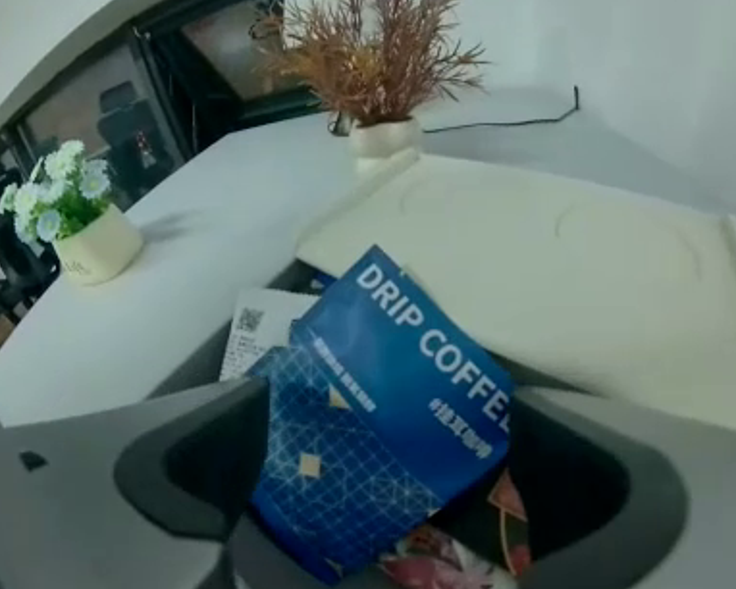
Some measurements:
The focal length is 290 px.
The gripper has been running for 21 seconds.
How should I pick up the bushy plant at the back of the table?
Hold it by its pot rather than by its thin stems, which could bend or break.

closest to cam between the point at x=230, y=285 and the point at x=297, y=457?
The point at x=297, y=457 is closer to the camera.

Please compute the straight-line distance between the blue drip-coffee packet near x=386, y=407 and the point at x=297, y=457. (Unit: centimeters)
4.5 centimetres

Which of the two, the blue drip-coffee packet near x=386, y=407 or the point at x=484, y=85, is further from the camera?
The point at x=484, y=85, by depth.

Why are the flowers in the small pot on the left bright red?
They aren't red; those flowers are pale, a whitish blue.

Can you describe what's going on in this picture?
Two gripper jaws are at the bottom of the view, with a blue packet labelled DRIP COFFEE between them and a white printed paper and something with a red and pink pattern close by. Behind them is a pale tabletop with two potted plants and a thin black cable near a white wall.

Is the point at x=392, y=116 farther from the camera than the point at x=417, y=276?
Yes

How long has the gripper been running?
It has been running for 21 seconds.

